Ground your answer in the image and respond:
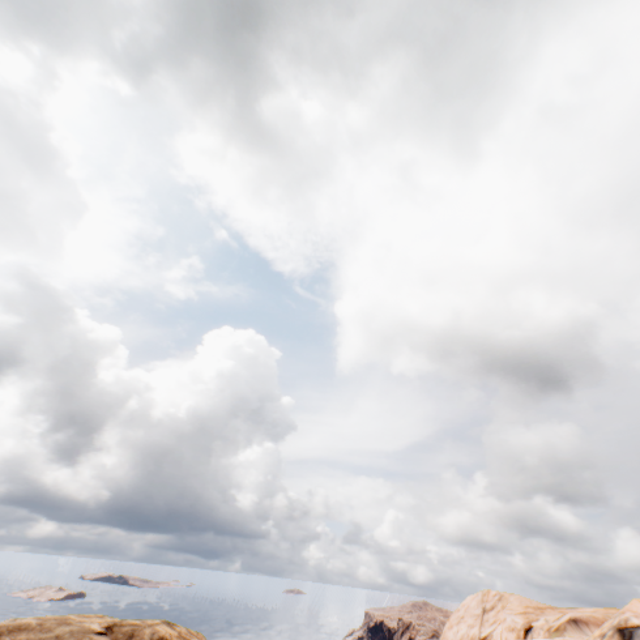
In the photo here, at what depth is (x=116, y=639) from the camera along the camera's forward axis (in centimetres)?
908

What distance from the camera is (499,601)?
180ft

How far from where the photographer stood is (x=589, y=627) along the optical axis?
35.7m

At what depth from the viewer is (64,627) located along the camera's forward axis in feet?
30.8

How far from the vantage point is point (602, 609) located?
41.4 m

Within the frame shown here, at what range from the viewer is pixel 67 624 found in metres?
9.57

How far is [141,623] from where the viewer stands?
9.89 m

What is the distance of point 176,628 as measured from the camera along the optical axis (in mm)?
9960

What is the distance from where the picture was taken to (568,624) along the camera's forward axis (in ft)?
119
